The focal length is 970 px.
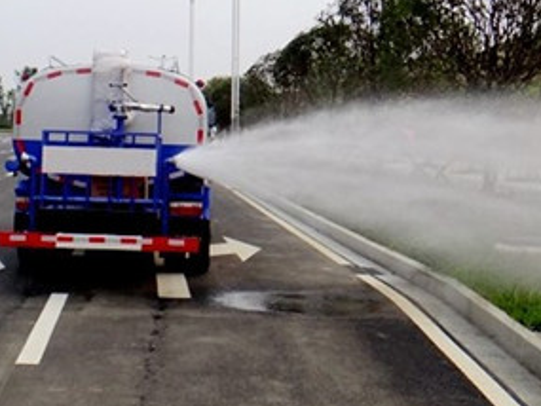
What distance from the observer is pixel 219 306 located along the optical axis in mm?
9015

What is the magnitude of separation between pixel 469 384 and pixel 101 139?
4.86 m

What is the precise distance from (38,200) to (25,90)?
141 centimetres

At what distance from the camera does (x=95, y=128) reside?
33.2ft

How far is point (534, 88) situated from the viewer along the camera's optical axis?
25.2 m

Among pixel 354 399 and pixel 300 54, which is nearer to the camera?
pixel 354 399

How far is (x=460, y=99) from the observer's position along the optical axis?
22.4 metres

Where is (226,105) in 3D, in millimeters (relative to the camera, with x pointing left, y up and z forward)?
(3100, 6897, 67746)

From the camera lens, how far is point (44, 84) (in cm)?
1022

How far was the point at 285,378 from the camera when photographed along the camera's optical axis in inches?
255

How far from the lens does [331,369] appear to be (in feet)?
22.2

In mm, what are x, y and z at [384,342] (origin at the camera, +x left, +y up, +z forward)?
(-872, -1072, 7599)

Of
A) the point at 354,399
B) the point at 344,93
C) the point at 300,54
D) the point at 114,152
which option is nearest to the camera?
the point at 354,399

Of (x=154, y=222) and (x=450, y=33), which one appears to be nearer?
(x=154, y=222)

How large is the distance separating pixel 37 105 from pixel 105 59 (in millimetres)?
888

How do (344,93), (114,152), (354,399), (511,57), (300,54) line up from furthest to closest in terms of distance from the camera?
(300,54), (344,93), (511,57), (114,152), (354,399)

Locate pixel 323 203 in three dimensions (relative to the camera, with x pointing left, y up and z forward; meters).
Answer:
(-1.08, -0.01, 20.07)

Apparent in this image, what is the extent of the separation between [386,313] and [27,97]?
447cm

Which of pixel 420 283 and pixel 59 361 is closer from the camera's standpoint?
pixel 59 361

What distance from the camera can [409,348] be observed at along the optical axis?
740 cm

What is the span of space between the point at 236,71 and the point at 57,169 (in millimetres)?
21521

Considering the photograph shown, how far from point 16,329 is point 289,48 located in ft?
145

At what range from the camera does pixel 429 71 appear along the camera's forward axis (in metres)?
22.8
